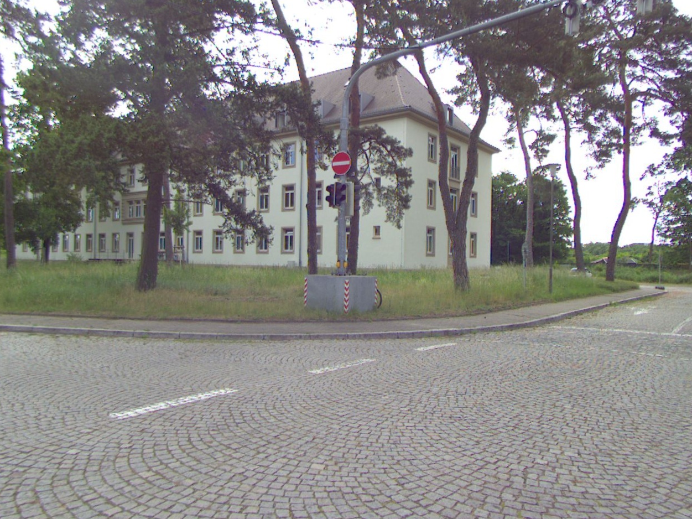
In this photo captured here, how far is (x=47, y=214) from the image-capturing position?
45507 mm

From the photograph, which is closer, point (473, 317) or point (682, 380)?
point (682, 380)

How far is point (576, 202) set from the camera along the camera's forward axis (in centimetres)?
4520

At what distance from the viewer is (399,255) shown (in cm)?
3987

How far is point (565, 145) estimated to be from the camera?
45197 mm

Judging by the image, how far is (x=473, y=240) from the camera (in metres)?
50.9

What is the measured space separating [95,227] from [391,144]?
180 feet

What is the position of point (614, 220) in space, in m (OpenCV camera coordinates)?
(17.96, -2.50, 38.09)

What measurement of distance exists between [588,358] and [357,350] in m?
3.52

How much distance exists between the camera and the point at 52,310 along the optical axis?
42.0 feet

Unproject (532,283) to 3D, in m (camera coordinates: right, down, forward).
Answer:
(7.77, 0.97, 23.51)

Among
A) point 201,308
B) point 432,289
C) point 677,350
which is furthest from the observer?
point 432,289

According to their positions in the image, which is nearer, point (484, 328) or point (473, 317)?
point (484, 328)

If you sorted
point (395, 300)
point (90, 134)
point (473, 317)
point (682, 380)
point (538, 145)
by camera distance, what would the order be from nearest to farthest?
point (682, 380) → point (90, 134) → point (473, 317) → point (395, 300) → point (538, 145)

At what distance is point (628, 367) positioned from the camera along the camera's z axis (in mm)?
7987

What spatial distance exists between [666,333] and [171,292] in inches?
506

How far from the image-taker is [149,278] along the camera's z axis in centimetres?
1849

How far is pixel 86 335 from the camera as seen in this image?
10.1 m

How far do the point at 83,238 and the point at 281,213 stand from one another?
3291cm

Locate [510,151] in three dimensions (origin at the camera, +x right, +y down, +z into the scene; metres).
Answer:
(13.57, -8.65, 46.50)

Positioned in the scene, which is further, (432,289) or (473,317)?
(432,289)

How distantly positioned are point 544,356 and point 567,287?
17826 millimetres

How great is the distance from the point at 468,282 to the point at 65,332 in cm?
1353
